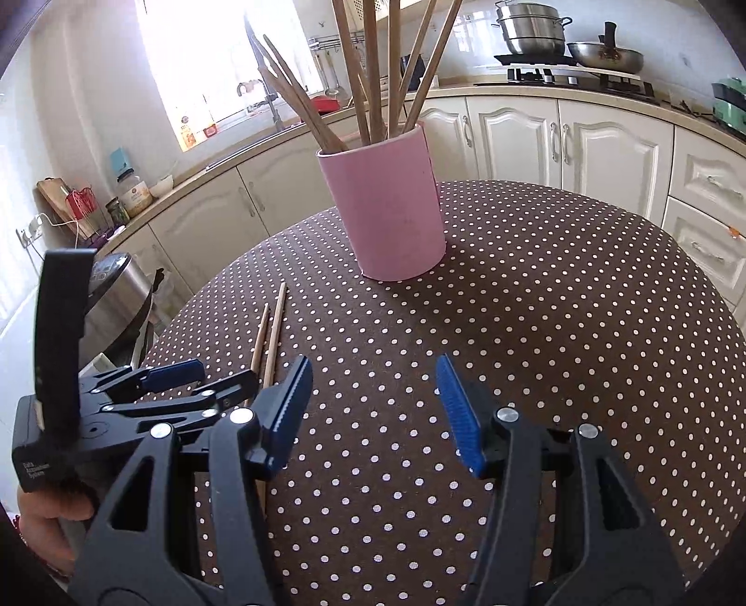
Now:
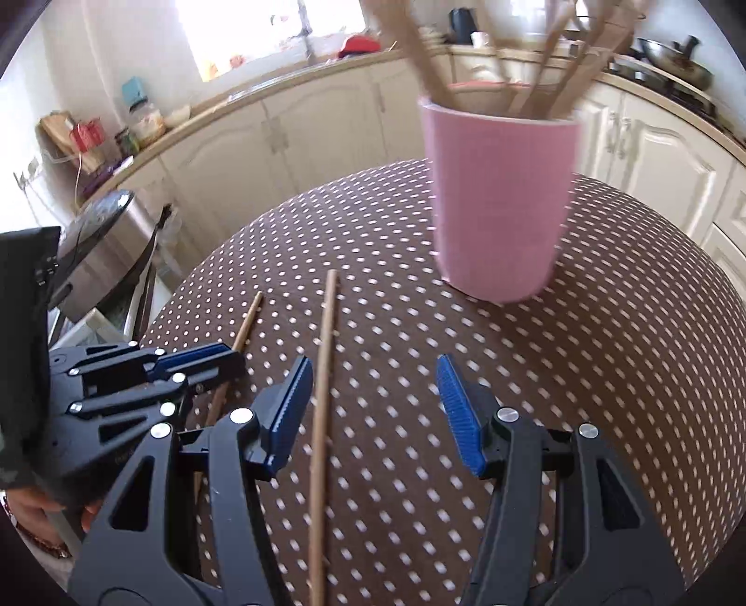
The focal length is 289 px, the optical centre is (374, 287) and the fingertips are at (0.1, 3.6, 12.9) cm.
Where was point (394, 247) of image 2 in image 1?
[333, 266]
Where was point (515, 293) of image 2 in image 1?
[415, 273]
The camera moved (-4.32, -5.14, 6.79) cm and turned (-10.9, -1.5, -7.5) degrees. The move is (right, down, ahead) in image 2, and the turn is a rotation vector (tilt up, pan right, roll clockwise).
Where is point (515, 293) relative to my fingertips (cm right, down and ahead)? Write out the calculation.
Same point in image 1: (415, 273)
Lens distortion: too large to triangulate
Depth by eye ≈ 14.7 cm
Right of the camera ≈ 7.9 cm
Down from the camera ≈ 0.3 cm
From the fingertips = (right, down, depth) - fingertips = (7.9, 0.3, 14.7) - (0.1, 3.6, 12.9) = (7.8, -3.3, 1.8) cm
Would closing now pinch that exact spot? no
